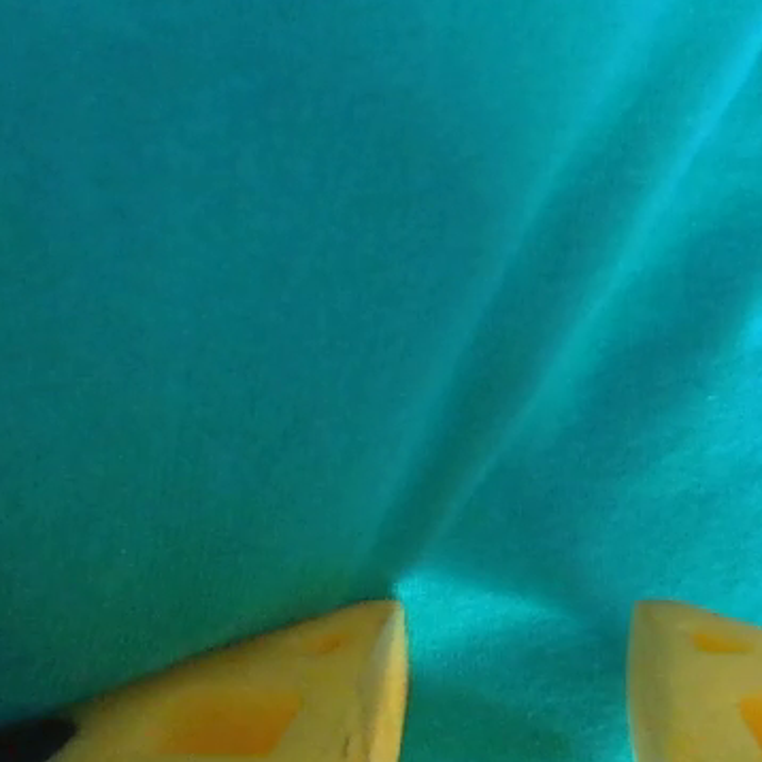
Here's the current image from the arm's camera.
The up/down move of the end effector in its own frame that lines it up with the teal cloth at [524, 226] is four centimetres up.
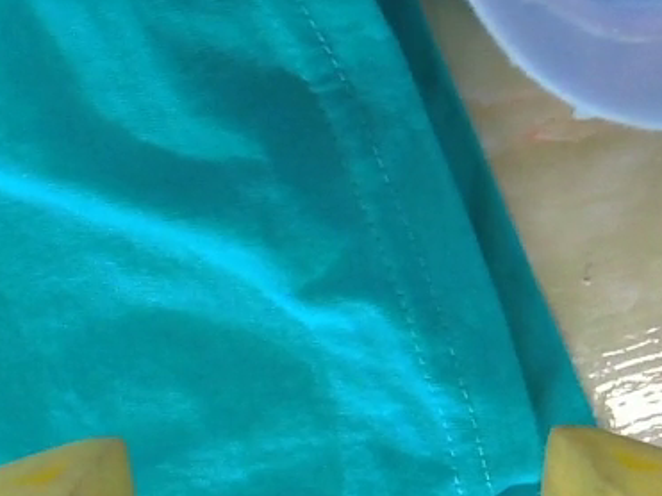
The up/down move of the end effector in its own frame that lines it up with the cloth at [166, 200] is one centimetre up.
